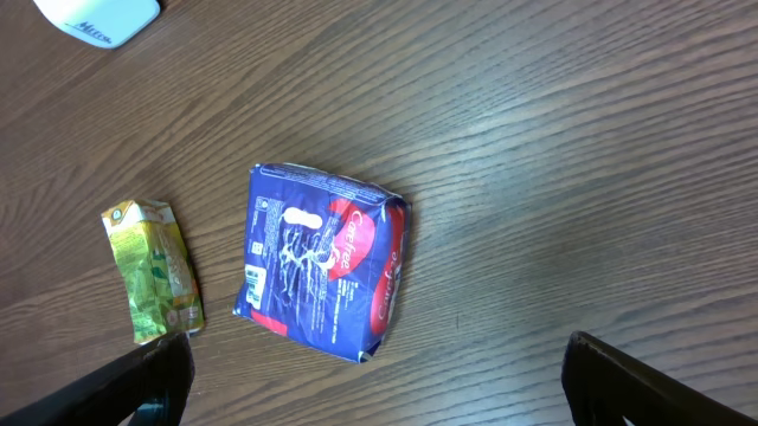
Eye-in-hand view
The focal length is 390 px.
the purple packet at (x=327, y=226) distance from fingertips	17.9 centimetres.
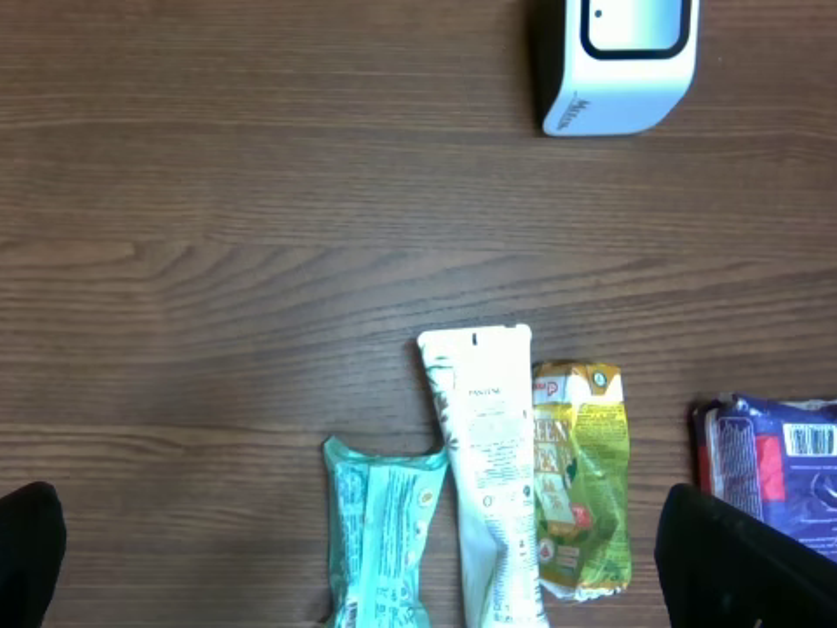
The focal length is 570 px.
the purple packet at (x=799, y=461) distance from fingertips	36.5 centimetres.
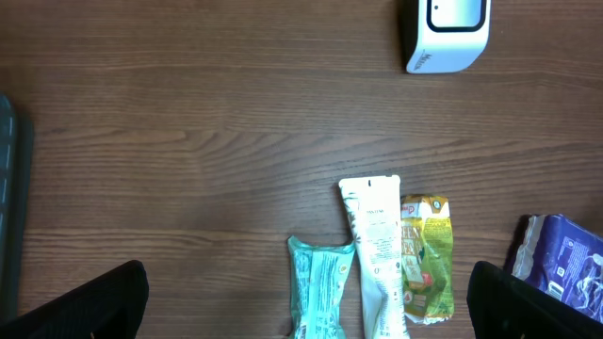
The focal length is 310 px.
the purple packet at (x=556, y=263) distance from fingertips	37.3 centimetres.
